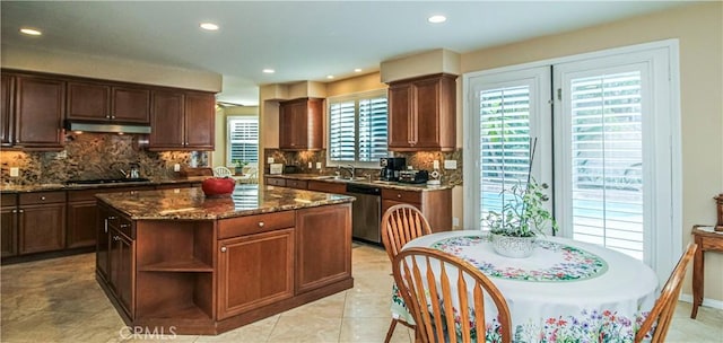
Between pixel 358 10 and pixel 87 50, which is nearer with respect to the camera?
pixel 358 10

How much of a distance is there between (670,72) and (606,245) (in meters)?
1.58

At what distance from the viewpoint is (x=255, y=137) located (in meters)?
9.80

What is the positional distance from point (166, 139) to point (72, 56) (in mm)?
1485

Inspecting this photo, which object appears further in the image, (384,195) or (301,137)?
(301,137)

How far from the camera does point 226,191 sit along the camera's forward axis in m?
3.41

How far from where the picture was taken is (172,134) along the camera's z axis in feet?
18.8

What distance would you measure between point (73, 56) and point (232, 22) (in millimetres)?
2611

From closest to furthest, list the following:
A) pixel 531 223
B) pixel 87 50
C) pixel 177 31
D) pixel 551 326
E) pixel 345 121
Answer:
pixel 551 326
pixel 531 223
pixel 177 31
pixel 87 50
pixel 345 121

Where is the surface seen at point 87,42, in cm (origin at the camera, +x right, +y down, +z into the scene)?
(-302, -143, 428)

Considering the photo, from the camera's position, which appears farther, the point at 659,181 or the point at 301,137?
the point at 301,137

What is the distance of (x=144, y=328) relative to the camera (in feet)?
8.61

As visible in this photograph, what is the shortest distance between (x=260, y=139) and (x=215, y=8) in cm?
406

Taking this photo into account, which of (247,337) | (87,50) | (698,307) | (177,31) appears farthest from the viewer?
(87,50)

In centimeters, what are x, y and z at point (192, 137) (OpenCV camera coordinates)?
(-259, -53, 593)

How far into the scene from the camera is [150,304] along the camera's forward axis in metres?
2.68

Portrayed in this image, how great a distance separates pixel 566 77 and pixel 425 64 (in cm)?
157

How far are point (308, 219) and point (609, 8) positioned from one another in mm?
3046

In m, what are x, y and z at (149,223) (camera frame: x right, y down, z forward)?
(-1.45, 0.36, 2.65)

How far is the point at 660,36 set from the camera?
329 centimetres

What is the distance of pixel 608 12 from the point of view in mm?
3322

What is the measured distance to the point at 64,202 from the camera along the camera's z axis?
4.58 meters

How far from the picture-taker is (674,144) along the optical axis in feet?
10.6
